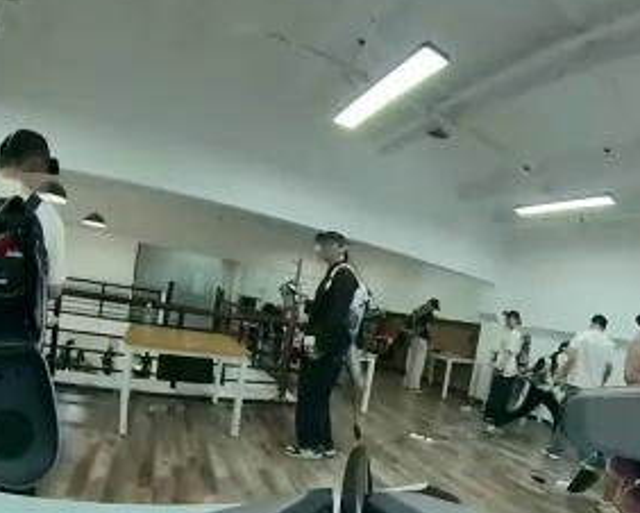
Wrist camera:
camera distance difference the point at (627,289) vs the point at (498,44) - 1.07 meters
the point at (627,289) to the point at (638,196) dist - 1.25 meters
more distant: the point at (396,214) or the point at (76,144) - The point at (396,214)
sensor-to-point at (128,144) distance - 3.35 meters
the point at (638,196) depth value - 3.39 meters
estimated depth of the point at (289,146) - 4.07 meters
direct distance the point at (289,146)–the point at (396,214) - 1.67 meters
